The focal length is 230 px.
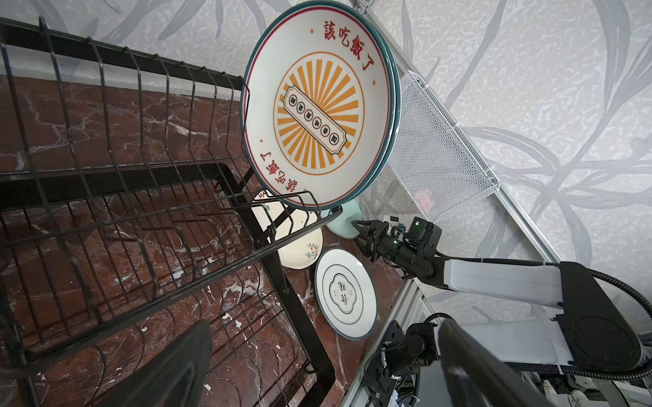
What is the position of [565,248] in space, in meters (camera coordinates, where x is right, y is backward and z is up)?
(0.599, -0.565, -0.107)

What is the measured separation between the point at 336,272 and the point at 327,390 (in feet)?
0.798

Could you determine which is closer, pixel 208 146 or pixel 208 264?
pixel 208 264

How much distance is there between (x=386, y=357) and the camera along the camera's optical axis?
0.526m

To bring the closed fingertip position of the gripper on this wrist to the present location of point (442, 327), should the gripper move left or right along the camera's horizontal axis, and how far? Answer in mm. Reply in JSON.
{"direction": "right", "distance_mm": 47}

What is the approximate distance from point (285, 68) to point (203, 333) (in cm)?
26.7

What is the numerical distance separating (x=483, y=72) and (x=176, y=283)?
79.4 cm

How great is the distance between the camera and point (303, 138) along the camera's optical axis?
27.8cm

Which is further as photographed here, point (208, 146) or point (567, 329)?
point (208, 146)

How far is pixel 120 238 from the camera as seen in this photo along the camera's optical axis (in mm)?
333

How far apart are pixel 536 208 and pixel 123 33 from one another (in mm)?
973

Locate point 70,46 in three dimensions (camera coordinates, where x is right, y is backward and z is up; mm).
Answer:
(-195, -174, 112)

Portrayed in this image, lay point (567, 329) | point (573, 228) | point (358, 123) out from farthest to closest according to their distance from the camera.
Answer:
point (573, 228), point (567, 329), point (358, 123)

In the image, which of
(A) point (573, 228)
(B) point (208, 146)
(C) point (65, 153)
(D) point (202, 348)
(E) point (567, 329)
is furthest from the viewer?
(A) point (573, 228)

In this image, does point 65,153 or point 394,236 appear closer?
point 65,153

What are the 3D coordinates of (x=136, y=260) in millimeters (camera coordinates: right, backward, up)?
(-276, -334, -79)

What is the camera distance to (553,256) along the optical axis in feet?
1.839

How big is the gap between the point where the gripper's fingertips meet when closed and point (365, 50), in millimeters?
225

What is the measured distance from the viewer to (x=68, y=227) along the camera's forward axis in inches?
12.01

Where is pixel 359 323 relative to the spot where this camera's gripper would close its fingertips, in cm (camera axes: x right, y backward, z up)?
(8.1, -44.1, -21.6)

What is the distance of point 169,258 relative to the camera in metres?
0.363

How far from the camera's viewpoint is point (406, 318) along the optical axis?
0.674m

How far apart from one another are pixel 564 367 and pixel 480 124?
0.507 meters

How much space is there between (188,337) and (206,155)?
49.4cm

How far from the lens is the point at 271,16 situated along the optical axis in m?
0.565

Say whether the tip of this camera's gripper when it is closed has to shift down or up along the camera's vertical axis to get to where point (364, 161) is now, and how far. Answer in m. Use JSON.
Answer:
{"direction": "up", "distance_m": 0.089}

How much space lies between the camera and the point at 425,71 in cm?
64.6
